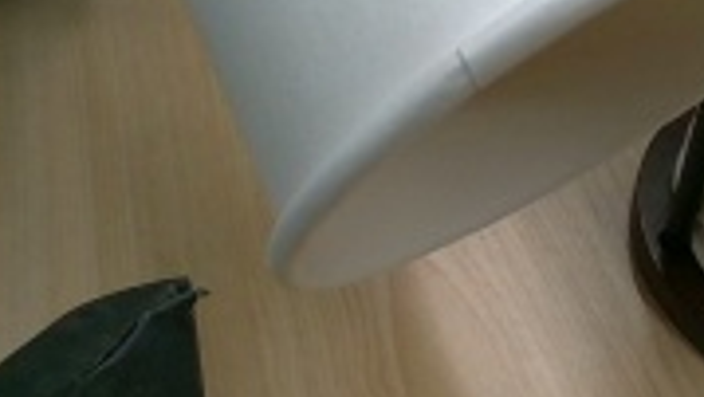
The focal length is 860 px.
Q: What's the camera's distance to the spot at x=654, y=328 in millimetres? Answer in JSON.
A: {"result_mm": 202}
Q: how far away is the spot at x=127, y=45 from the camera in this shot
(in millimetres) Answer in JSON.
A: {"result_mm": 281}
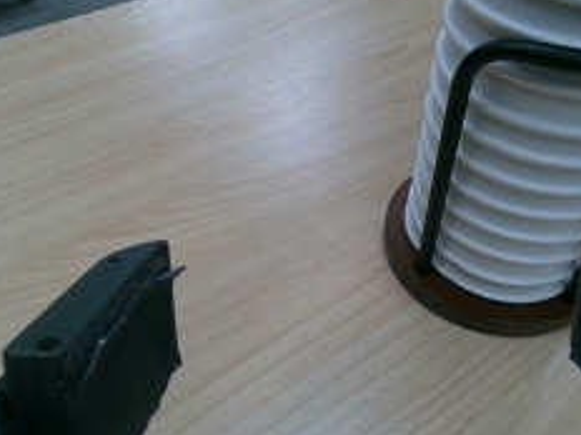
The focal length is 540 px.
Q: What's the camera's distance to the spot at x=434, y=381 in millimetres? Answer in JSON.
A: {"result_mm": 211}
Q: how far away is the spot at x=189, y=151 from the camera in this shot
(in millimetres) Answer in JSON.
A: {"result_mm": 314}
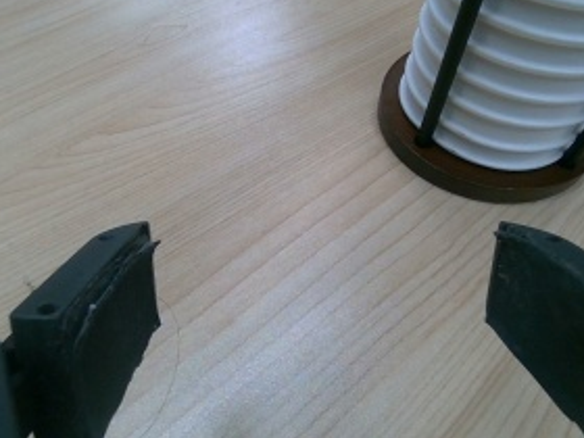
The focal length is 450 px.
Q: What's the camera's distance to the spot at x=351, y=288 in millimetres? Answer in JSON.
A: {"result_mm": 179}
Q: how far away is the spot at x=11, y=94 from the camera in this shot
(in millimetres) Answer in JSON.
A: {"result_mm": 237}
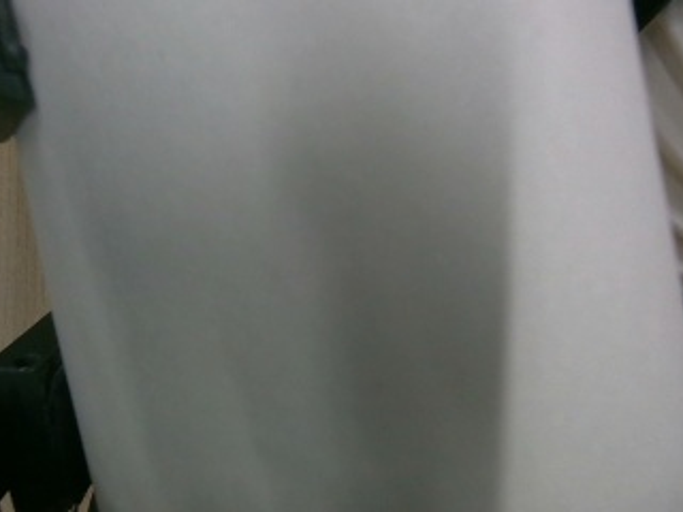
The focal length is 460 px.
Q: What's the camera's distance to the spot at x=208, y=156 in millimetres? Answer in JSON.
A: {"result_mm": 53}
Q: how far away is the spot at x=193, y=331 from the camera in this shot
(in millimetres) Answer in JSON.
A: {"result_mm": 55}
